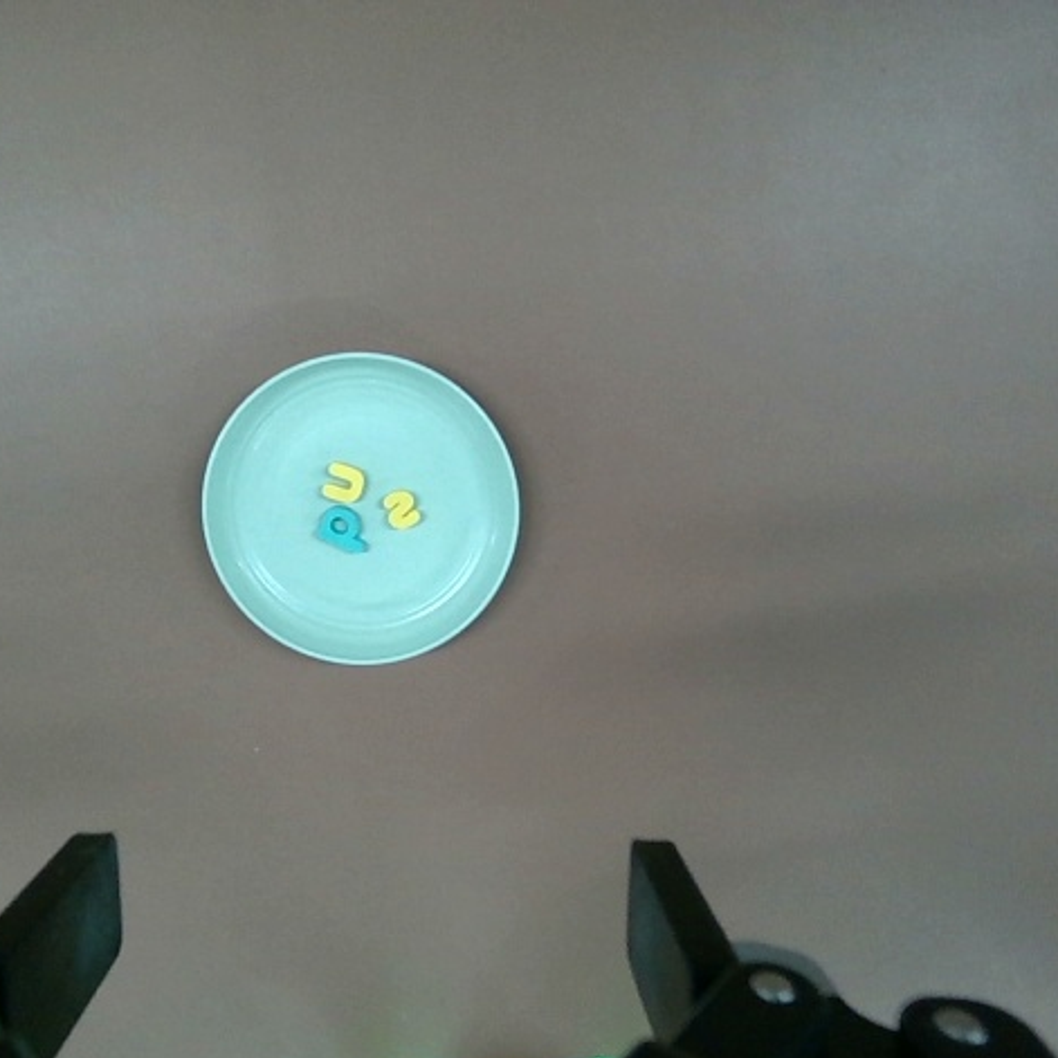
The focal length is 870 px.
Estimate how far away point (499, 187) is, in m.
0.527
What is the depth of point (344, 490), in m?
0.555
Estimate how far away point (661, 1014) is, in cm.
12.7
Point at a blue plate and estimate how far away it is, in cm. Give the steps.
Pixel: (347, 585)
Endpoints: (203, 508), (517, 508)
Size in pixels = 517 - 203 = 314 px
Physical size ≈ 19.8 cm
Depth = focal length * physical size / size in pixels = 870 * 19.8 / 314 = 54.9 cm
